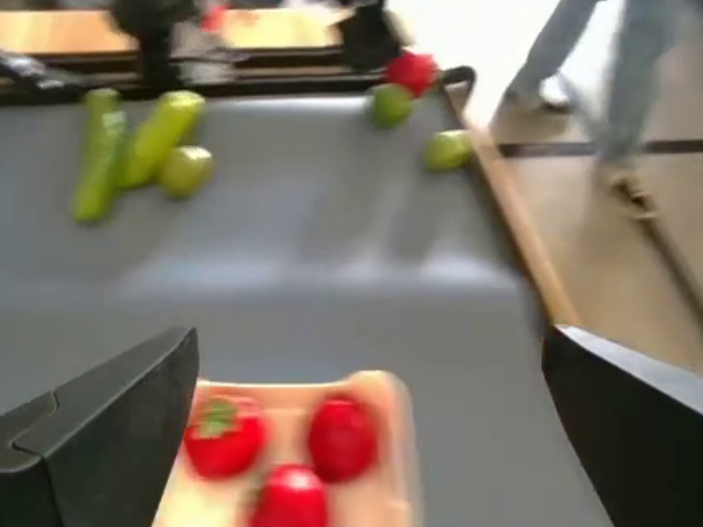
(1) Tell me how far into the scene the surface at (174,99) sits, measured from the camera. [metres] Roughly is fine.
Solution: About 0.56 metres.
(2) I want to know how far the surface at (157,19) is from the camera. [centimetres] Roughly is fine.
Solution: About 55 centimetres.
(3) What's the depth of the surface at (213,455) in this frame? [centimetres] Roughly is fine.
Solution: About 37 centimetres.
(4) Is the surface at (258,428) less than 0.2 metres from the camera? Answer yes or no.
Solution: No.
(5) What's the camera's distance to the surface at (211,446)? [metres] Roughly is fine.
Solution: About 0.36 metres.
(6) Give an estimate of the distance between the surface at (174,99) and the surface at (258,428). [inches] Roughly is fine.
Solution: About 15 inches.
